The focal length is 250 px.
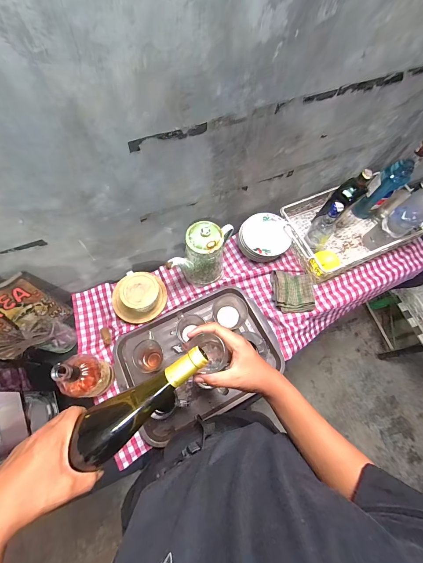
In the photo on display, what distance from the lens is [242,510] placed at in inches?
9.55

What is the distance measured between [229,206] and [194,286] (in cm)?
26.7

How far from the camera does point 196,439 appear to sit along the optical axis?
1.368 feet

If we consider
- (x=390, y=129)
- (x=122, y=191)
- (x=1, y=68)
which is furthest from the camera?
(x=390, y=129)

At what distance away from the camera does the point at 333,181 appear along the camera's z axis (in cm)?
83.8

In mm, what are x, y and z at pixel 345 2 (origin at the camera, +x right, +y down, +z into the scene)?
(201, -419, 375)

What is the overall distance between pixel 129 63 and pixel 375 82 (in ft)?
1.731

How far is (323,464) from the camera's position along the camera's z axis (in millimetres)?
345

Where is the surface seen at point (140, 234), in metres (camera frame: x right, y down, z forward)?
(-0.184, -0.122, 0.647)

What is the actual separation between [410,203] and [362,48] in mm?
393

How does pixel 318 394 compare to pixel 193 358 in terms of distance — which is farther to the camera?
pixel 318 394

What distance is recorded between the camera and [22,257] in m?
0.552

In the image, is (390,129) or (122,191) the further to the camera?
(390,129)

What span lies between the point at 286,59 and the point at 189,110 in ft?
0.593

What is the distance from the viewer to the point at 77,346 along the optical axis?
0.698 m

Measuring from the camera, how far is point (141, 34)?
1.020ft

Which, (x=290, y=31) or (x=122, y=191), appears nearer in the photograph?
(x=290, y=31)

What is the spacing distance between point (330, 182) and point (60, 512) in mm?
1771

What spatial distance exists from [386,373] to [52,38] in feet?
6.119

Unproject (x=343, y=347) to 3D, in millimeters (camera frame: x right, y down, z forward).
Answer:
(796, 397, 1512)

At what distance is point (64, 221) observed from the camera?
0.516 m

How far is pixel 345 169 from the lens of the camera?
80.5 centimetres

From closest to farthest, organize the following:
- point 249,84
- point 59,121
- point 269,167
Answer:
point 59,121
point 249,84
point 269,167
